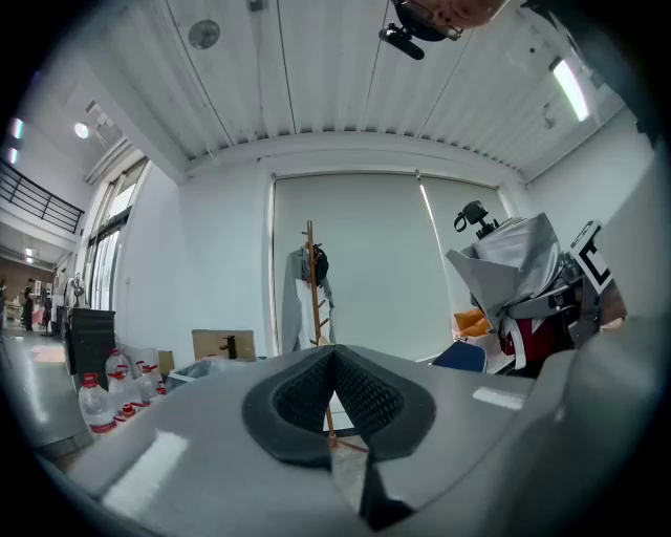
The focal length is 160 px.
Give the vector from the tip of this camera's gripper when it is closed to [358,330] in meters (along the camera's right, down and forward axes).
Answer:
(0.200, 0.511, 1.233)

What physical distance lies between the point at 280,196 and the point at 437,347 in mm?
2300

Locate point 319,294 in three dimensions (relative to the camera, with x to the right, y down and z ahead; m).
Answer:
(-0.099, 0.173, 1.010)

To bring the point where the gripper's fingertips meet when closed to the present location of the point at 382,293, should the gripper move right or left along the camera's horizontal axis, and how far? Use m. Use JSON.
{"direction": "right", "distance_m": 0.434}

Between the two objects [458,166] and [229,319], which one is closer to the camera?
[229,319]

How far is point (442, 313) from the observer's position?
1.424 m

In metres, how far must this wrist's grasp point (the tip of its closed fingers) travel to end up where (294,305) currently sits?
0.671

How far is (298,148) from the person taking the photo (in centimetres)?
147.1

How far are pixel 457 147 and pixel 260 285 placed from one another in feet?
10.047

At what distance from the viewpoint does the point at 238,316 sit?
1.167 meters

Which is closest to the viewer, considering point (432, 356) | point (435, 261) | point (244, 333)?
point (244, 333)

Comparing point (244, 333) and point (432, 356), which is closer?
point (244, 333)

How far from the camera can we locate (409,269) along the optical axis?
1496mm

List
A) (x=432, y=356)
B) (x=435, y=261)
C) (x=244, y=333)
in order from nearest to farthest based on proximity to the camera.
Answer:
(x=244, y=333) → (x=432, y=356) → (x=435, y=261)

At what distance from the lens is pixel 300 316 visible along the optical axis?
72.3 cm

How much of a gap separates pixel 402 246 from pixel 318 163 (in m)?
1.302

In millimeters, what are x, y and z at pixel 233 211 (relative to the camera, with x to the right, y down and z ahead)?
(-986, -548, 1344)

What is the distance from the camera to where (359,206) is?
63.36 inches

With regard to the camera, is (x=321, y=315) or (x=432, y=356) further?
(x=432, y=356)

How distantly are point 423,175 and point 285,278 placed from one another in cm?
214.7

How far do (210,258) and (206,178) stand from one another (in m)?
1.056

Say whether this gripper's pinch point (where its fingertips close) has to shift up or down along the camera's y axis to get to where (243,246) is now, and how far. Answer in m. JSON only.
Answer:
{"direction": "up", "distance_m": 0.235}

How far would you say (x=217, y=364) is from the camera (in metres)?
0.908

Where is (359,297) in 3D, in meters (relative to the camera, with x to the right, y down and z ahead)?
(0.221, 0.271, 1.407)

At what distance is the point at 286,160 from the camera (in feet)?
4.991

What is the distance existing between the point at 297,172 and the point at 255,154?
0.522 m

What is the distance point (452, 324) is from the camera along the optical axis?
1.399 m
